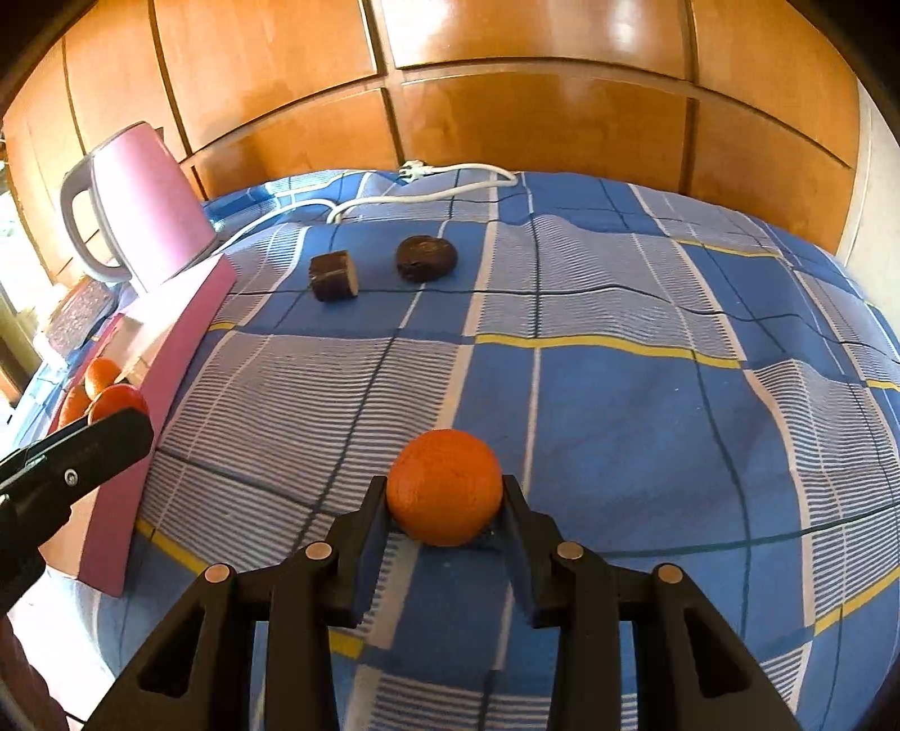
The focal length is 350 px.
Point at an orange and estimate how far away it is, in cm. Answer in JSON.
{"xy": [445, 481], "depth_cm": 9.6}
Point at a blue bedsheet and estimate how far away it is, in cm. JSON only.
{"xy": [682, 382], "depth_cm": 14.3}
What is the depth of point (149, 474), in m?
0.14
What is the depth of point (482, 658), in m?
0.08
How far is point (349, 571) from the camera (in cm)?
7.1
